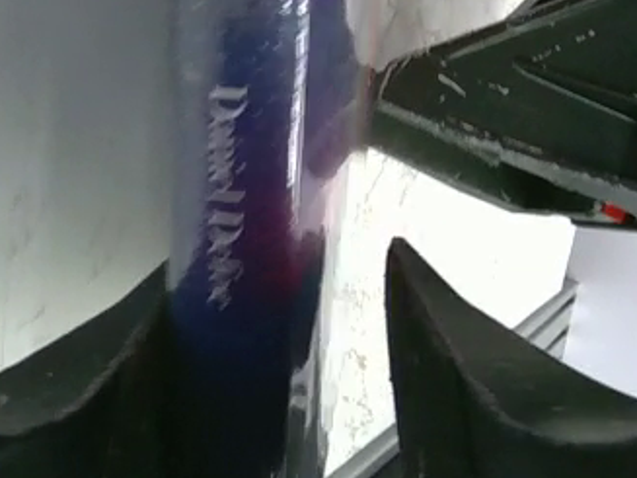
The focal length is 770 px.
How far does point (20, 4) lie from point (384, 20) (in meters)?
0.149

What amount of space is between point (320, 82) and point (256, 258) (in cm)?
2.4

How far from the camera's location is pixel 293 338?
4.08 inches

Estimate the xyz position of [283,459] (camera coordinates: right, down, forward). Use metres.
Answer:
(-0.005, 0.030, 0.109)

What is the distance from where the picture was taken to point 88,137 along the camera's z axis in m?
0.166

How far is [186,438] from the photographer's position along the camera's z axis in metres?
0.108

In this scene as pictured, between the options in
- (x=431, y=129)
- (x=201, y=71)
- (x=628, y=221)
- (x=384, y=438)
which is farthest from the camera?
(x=384, y=438)

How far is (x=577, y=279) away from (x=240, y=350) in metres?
0.609

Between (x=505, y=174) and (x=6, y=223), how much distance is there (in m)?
0.164

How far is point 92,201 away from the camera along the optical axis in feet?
0.566

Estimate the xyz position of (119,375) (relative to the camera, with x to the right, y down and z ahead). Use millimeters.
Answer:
(-22, 15, 86)

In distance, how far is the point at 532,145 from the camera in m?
0.188

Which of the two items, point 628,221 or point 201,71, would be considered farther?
point 628,221

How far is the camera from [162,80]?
180 mm

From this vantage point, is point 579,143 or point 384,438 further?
point 384,438

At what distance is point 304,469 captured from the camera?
4.67 inches

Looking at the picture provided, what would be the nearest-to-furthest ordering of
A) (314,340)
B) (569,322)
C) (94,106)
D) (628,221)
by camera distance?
(314,340)
(94,106)
(628,221)
(569,322)

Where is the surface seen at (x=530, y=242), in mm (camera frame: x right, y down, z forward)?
(139, 2, 507)

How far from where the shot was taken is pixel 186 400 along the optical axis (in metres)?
0.106

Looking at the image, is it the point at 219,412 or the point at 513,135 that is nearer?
the point at 219,412

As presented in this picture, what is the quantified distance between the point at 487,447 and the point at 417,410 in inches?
1.45

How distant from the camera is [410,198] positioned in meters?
0.322
